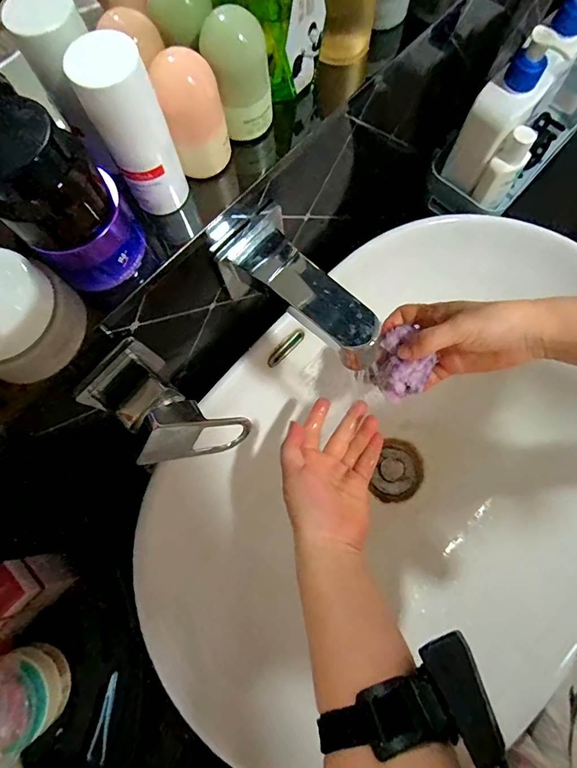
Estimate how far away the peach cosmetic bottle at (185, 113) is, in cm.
24.5
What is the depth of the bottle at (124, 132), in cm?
22.8
